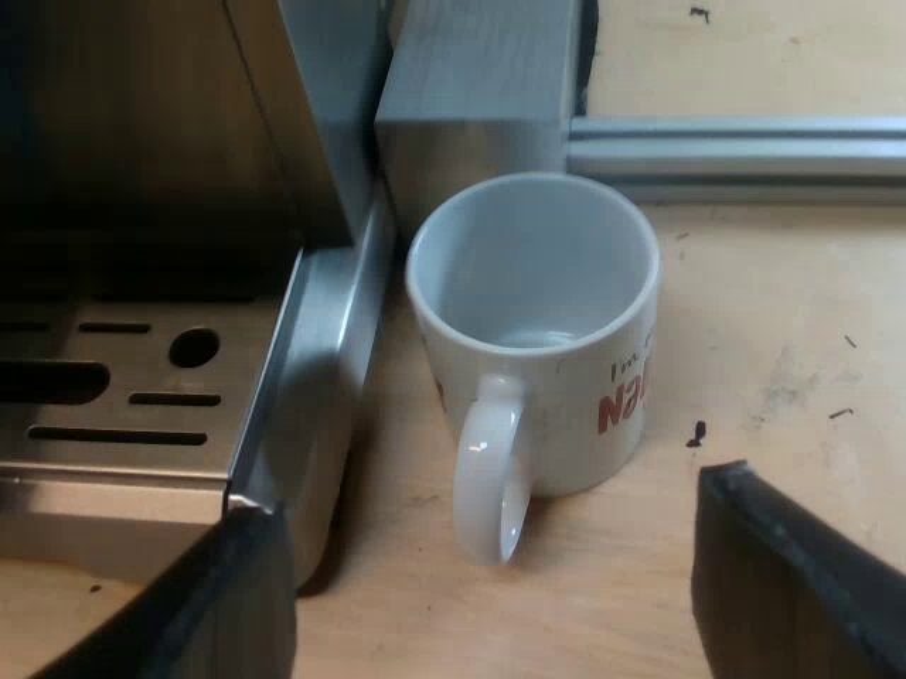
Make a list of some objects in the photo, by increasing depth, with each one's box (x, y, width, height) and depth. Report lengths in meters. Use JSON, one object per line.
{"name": "white mug", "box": [406, 173, 254, 390], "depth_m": 0.342}
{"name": "silver espresso machine", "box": [0, 0, 394, 584], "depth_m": 0.350}
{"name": "aluminum profile rail", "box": [566, 117, 340, 87], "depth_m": 0.398}

